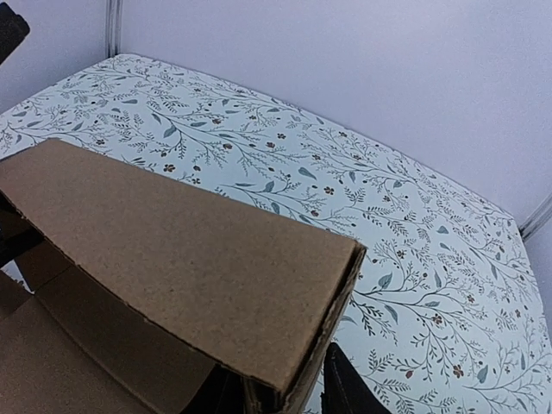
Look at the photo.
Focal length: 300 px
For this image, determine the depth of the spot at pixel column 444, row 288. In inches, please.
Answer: 14.2
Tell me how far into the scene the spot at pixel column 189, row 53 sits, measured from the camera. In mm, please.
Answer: 611
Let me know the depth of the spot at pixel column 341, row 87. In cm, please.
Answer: 56.3
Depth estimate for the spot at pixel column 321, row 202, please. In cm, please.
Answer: 41.8
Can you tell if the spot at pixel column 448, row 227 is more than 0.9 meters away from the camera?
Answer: No.
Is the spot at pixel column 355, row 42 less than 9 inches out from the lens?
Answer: No.
